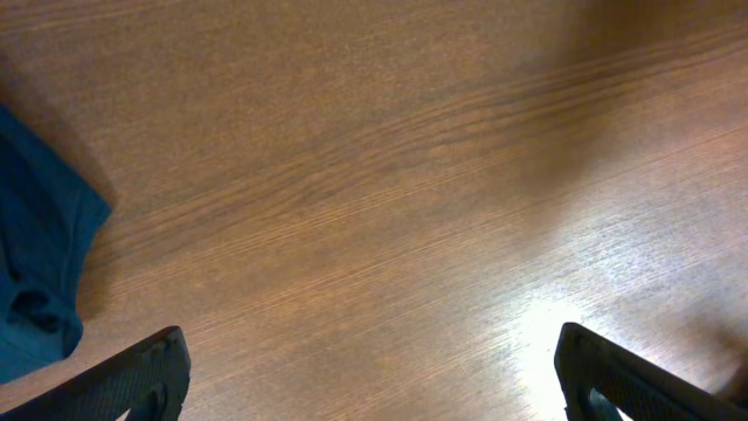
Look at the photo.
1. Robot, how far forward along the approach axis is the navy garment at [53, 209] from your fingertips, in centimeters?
about 14.5 cm
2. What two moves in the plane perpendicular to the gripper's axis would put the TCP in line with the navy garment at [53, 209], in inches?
8.1 in left / 1.3 in down
